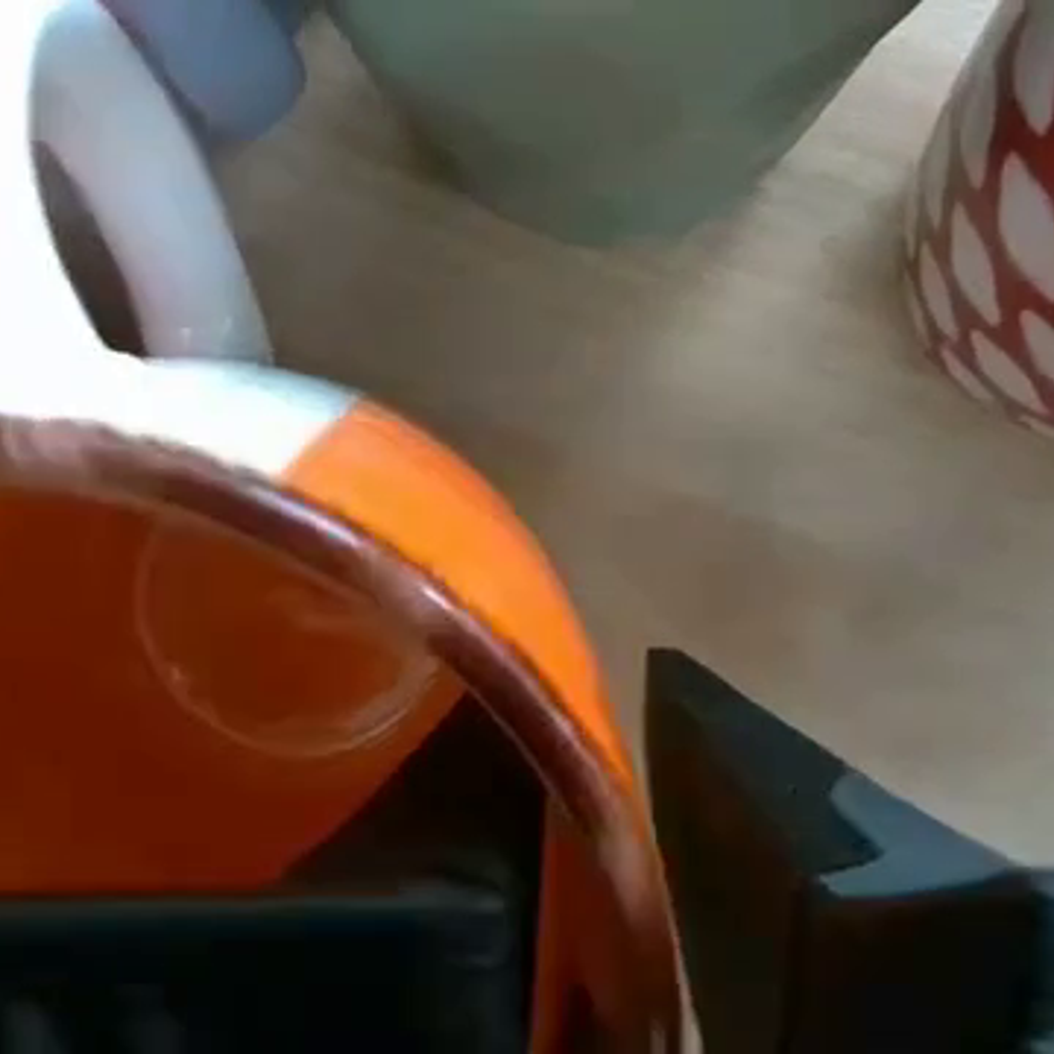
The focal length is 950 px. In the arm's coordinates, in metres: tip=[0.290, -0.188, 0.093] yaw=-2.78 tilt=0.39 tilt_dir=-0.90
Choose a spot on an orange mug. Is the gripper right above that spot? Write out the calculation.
Orange mug: pixel (83, 730)
Where the gripper would land: (600, 691)
Gap right in the image ~ -0.067 m
Gap up in the image ~ -0.009 m
Image right, in the arm's axes = (cos(yaw), sin(yaw)) = (cos(-2.78), sin(-2.78)) = (-0.935, -0.354)
Image up, in the arm's axes = (-sin(yaw), cos(yaw)) = (0.354, -0.935)
Move = gap right * image right + gap up * image up = -0.067 * (-0.935, -0.354) + (-0.009) * (0.354, -0.935) = (0.059, 0.032) m
Goal = tip + move = (0.290, -0.188) + (0.059, 0.032) = (0.349, -0.156) m
Distance to move = sqrt(0.059**2 + 0.032**2) = 0.067 m
Lined up (within 0.02 m)? 0.067 >= 0.02, so no
